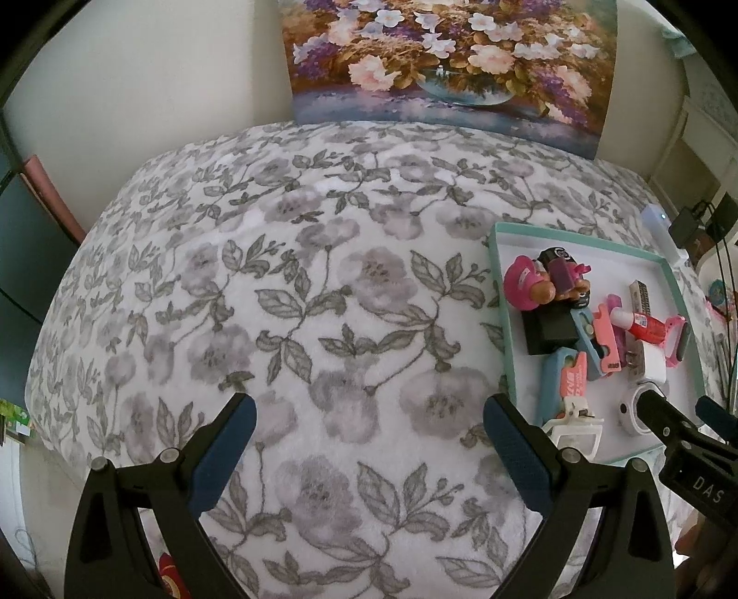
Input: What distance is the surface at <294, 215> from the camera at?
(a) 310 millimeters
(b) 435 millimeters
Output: (a)
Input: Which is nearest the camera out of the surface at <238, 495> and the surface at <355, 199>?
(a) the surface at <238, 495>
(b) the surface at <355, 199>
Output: (a)
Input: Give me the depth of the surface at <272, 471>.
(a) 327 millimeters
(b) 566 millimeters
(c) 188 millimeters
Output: (c)
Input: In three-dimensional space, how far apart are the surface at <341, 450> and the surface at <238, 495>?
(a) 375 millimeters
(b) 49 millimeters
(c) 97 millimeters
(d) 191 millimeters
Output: (c)
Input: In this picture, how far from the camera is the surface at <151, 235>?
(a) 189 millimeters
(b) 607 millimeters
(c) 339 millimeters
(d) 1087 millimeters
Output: (c)
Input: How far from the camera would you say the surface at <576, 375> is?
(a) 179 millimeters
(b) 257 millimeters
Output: (a)
